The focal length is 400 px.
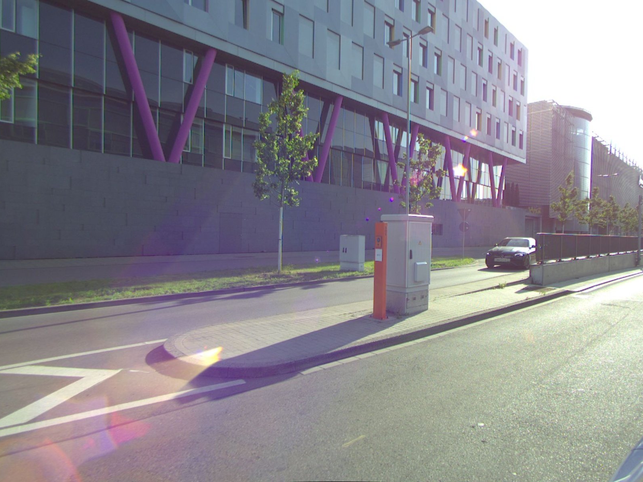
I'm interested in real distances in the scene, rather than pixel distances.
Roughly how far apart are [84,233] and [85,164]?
314cm

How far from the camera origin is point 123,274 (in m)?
13.6

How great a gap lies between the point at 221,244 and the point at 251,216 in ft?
8.83

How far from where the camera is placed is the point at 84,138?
791 inches

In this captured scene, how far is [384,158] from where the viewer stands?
3640 centimetres

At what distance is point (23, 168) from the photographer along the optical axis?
1771 cm

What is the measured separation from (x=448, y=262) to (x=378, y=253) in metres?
15.4

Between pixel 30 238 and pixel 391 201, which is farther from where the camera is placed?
pixel 391 201

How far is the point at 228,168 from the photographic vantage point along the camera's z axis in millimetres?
25551

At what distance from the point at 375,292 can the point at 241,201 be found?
19342mm

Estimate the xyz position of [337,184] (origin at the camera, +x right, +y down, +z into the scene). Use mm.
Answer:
(1257, -4205, 30667)

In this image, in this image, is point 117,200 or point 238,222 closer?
point 117,200

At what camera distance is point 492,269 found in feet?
55.7

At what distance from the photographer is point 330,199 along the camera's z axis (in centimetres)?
3023

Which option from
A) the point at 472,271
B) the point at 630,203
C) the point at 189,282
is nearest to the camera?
the point at 189,282

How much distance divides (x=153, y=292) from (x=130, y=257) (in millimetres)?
11308

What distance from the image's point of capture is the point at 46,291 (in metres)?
9.77

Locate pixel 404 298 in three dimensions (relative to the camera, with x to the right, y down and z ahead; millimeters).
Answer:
(1530, 1011, 7278)

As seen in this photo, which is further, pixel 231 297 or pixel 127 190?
pixel 127 190

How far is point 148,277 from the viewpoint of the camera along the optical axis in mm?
12538

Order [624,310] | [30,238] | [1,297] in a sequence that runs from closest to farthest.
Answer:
1. [624,310]
2. [1,297]
3. [30,238]

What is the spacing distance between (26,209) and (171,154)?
7.10 meters

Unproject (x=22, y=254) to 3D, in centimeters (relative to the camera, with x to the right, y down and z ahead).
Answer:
(-1291, 56, 1778)
